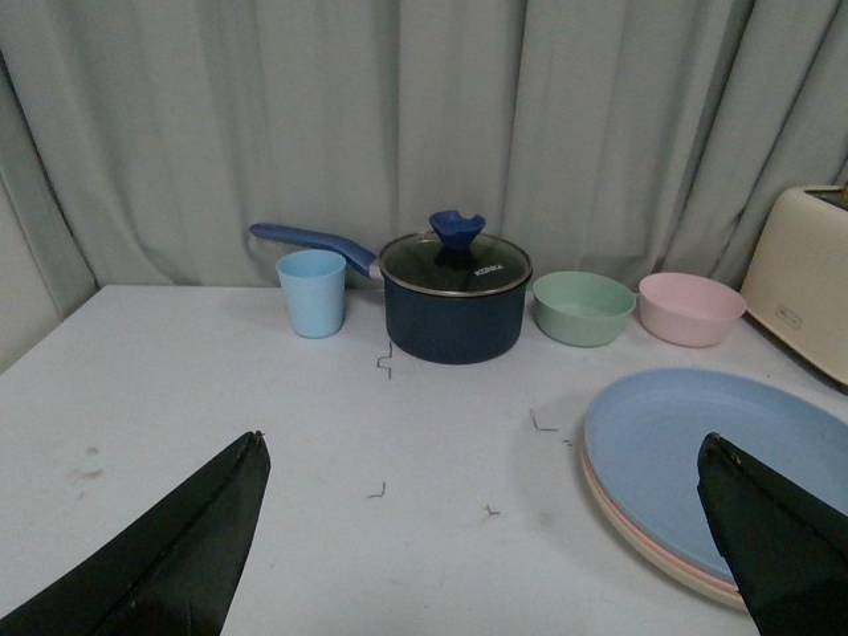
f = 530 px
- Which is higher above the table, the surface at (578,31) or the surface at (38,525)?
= surface at (578,31)
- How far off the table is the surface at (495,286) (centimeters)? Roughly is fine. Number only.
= 9
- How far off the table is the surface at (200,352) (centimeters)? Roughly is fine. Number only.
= 0
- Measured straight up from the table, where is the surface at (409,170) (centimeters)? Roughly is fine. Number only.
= 17
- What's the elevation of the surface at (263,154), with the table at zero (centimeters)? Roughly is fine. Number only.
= 19
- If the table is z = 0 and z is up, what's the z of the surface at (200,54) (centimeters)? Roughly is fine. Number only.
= 29
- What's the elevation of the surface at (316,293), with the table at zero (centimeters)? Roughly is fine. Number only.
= 7
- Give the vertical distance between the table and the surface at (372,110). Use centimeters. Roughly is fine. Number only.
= 24
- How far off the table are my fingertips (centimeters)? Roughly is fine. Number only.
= 26
